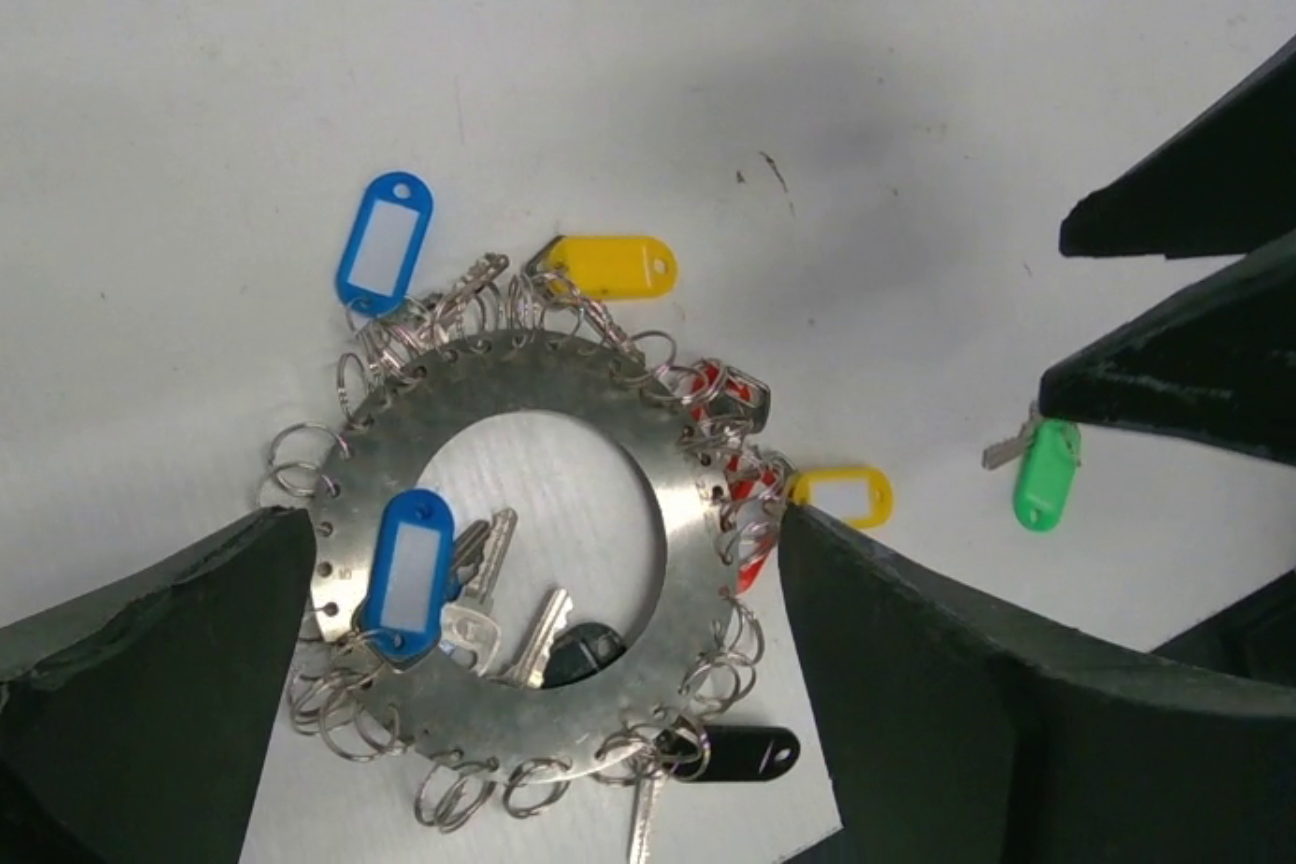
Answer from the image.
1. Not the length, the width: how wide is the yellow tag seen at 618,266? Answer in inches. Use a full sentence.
The physical width of the yellow tag seen at 618,266 comes out to 0.8 inches.
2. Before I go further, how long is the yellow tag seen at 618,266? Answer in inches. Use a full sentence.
In the real world, the longest dimension of the yellow tag seen at 618,266 is about 1.9 inches.
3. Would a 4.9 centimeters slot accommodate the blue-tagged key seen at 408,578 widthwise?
Yes.
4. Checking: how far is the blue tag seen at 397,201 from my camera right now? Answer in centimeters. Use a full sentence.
Looking through the camera, the blue tag seen at 397,201 is about 26.8 centimeters away.
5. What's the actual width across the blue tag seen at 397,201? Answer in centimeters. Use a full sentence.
The real-world width of the blue tag seen at 397,201 is close to 2.2 centimeters.
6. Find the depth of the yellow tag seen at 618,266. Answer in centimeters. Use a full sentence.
The yellow tag seen at 618,266 has a depth from the camera of 28.3 centimeters.
